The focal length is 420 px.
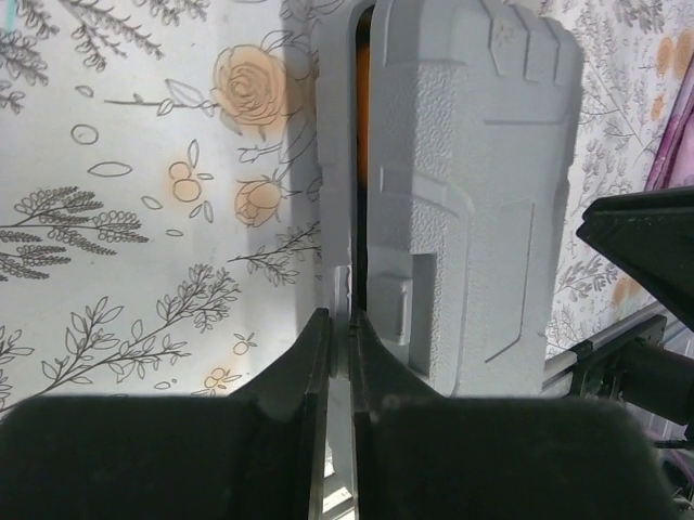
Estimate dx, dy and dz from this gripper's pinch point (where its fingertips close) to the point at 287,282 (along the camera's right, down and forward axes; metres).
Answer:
(-0.021, -0.012, 0.021)

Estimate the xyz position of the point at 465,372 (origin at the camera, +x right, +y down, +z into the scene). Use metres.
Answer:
(0.044, 0.040, 0.158)

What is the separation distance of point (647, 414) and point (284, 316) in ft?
1.411

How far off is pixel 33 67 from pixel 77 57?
0.011 metres

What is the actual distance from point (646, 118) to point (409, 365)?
33.6 centimetres

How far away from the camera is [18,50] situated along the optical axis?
0.106 m

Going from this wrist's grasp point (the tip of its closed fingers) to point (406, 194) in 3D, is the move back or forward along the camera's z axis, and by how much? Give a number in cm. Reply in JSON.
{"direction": "back", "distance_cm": 2.4}

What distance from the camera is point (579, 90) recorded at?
0.168 m

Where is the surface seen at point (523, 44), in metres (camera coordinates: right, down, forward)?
(0.057, -0.072, 0.137)

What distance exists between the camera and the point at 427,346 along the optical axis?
140 mm

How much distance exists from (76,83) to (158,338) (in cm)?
8.2

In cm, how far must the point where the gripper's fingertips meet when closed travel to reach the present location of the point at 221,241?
5.0

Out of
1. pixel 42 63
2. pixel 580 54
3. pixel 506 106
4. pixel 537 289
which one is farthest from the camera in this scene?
pixel 537 289

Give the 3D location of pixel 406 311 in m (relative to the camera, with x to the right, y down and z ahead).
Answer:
(0.018, 0.015, 0.136)

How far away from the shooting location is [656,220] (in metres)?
0.164

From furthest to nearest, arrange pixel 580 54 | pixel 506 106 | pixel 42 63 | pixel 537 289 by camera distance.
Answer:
pixel 537 289
pixel 580 54
pixel 506 106
pixel 42 63

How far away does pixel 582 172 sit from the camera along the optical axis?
0.976 ft

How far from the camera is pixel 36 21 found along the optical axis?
107 mm

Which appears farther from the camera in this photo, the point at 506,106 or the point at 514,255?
the point at 514,255

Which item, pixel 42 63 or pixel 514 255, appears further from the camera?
pixel 514 255

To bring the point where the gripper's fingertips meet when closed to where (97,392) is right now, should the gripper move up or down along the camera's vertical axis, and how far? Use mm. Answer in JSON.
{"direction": "down", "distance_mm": 23}

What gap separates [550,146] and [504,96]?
40 mm

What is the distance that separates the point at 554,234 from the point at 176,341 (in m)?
0.163

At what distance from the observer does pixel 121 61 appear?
4.71 inches

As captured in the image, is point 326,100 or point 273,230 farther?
point 273,230

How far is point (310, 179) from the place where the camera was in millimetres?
166

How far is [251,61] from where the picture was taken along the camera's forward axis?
142 millimetres
